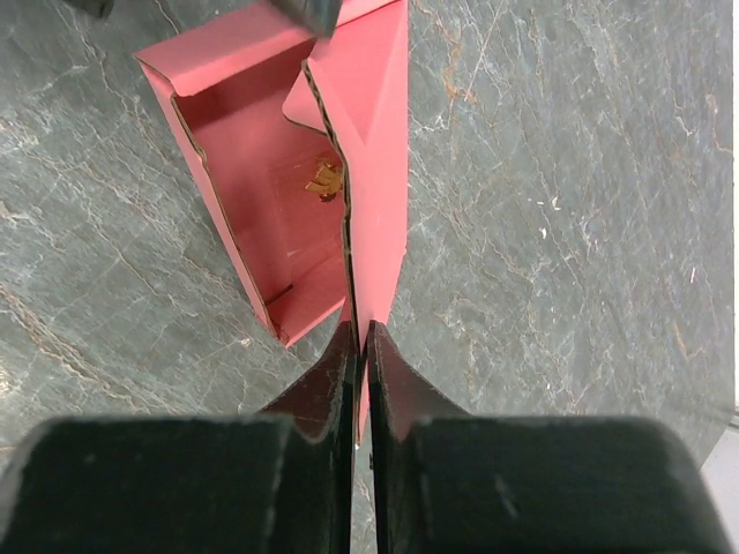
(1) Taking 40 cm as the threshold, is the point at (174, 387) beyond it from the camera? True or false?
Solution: false
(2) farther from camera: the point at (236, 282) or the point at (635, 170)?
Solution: the point at (635, 170)
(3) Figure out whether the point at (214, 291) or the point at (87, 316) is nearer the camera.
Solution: the point at (87, 316)
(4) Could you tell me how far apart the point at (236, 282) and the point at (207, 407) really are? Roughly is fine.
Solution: approximately 6 cm
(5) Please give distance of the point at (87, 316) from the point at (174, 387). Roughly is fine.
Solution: approximately 5 cm
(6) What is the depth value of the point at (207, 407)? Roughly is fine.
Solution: approximately 21 cm
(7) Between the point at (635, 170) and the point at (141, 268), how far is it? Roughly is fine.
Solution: approximately 40 cm
